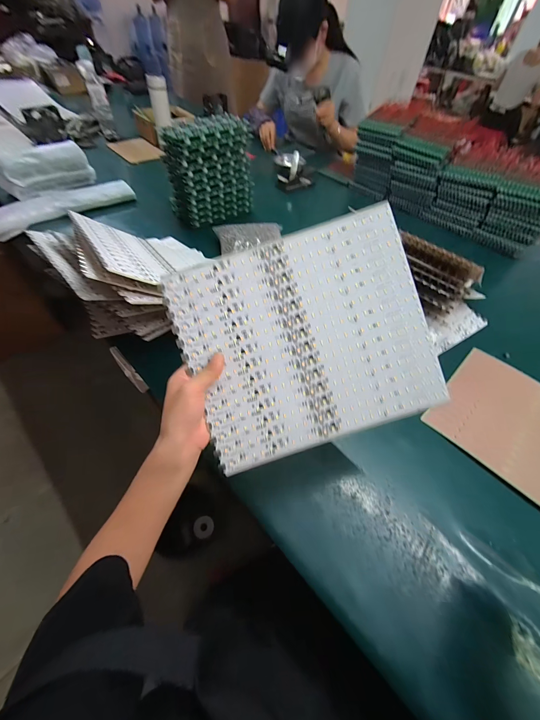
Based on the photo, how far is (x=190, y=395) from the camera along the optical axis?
0.979 ft

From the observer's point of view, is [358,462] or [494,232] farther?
[494,232]

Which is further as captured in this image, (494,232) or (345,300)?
(494,232)

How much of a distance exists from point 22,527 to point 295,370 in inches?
55.47

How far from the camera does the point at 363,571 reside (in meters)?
0.36

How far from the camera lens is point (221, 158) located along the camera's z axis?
2.556 feet

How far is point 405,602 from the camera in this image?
0.35 m

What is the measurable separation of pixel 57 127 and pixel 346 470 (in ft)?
5.57

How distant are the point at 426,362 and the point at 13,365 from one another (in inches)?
72.57

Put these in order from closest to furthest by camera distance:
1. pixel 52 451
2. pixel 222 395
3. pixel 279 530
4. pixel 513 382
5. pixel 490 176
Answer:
pixel 222 395 < pixel 279 530 < pixel 513 382 < pixel 490 176 < pixel 52 451

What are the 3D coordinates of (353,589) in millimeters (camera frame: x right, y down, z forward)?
(105, 290, 351)

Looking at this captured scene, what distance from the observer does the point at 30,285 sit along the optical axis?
1.30 meters

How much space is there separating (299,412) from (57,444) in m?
1.88

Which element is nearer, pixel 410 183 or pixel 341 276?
pixel 341 276

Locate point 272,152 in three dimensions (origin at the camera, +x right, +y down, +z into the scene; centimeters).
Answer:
(1.2, -103.0, 137.8)

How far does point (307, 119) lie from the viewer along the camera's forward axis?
4.542 ft

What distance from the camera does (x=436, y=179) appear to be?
36.77 inches

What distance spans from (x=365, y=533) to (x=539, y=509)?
0.27m

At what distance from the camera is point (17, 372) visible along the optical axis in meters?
1.44

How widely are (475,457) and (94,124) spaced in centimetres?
193.0

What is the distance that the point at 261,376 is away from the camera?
1.099ft

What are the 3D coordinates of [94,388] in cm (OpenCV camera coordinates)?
(-109.0, 17.5, 173.3)

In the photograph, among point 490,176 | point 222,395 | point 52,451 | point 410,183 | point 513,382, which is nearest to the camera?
point 222,395
